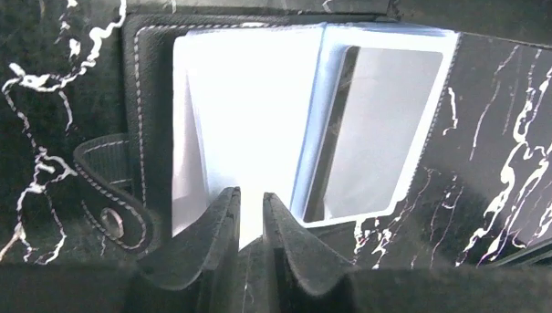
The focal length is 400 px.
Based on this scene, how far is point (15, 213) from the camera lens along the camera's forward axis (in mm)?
132

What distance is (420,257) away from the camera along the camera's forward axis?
298mm

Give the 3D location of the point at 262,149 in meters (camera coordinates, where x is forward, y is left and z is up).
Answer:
(0.158, 0.006, 0.003)

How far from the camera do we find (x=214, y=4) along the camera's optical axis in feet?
0.435

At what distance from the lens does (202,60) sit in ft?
0.425

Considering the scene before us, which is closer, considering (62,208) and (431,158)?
(62,208)

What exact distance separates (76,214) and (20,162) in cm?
2.9

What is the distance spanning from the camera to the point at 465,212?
298 millimetres

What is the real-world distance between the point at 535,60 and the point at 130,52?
9.36 inches

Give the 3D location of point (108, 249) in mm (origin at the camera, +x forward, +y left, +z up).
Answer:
(159, 69, -38)

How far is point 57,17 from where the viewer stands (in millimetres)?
111

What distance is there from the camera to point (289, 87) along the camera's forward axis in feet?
0.496

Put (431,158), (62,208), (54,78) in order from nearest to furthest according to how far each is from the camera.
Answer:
(54,78) < (62,208) < (431,158)

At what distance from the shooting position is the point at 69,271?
33 mm

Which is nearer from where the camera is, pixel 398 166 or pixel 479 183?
pixel 398 166

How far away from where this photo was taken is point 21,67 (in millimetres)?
113

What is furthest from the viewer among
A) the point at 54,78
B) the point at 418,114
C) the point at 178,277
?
the point at 418,114

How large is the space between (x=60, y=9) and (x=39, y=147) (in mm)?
45

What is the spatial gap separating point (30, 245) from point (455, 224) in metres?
0.275

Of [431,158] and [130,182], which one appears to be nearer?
[130,182]

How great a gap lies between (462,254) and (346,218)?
18.2cm

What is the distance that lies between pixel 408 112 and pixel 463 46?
55 millimetres

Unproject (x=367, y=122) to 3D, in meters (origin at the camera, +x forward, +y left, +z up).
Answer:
(0.176, -0.040, 0.015)
